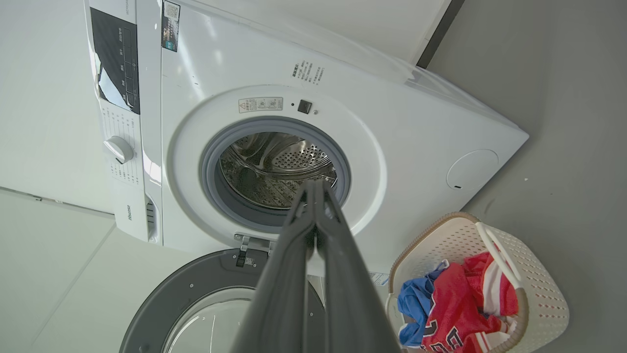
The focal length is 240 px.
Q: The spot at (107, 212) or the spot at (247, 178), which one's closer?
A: the spot at (247, 178)
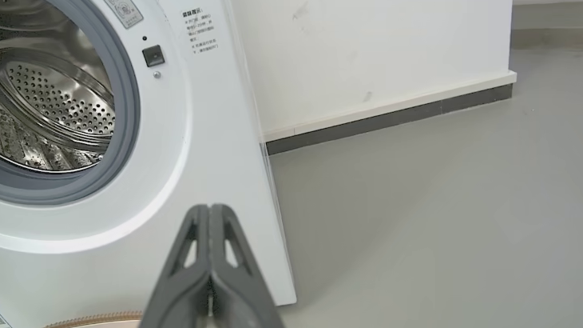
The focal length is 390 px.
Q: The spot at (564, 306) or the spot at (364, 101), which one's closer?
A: the spot at (564, 306)
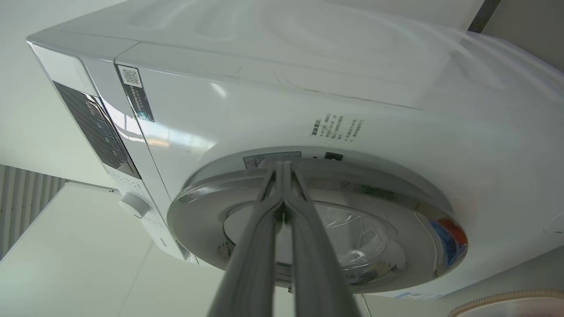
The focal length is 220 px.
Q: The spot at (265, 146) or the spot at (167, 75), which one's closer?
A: the spot at (167, 75)
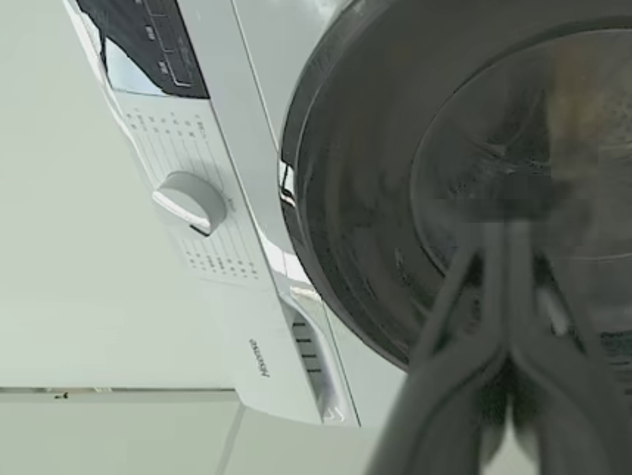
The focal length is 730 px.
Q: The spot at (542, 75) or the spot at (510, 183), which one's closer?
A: the spot at (542, 75)
